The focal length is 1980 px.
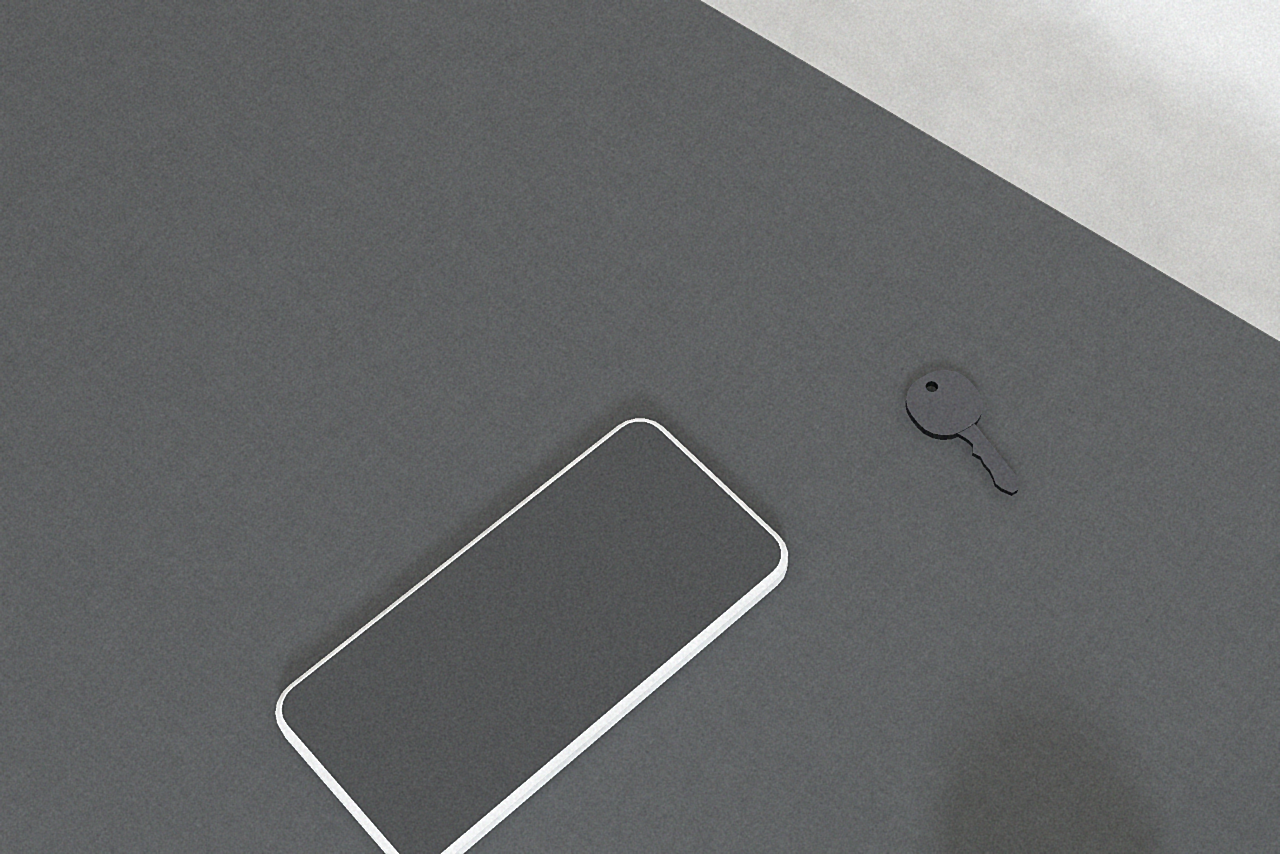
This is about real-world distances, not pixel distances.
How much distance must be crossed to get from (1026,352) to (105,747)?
0.309 m

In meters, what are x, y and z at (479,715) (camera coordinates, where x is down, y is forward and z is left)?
(0.083, 0.570, 0.046)

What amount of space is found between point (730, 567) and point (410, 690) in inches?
3.98

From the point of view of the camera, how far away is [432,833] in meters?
0.553

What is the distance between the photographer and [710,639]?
585mm

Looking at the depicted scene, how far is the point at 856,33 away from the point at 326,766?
577 millimetres

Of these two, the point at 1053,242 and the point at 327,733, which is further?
the point at 1053,242

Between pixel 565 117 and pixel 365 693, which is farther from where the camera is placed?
pixel 565 117

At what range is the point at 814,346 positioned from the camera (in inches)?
25.17

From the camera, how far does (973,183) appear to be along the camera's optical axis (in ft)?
2.198

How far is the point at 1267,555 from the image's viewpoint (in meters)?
0.597

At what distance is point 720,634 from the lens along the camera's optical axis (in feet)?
1.934

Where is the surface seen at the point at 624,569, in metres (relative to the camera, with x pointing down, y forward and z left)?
(0.043, 0.592, 0.005)

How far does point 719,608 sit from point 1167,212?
0.462 meters

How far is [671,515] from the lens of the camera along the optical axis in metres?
0.601

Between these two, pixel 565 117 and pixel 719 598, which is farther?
pixel 565 117

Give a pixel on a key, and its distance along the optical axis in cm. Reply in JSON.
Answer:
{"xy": [957, 420], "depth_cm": 62.0}

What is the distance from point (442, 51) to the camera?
2.316 feet
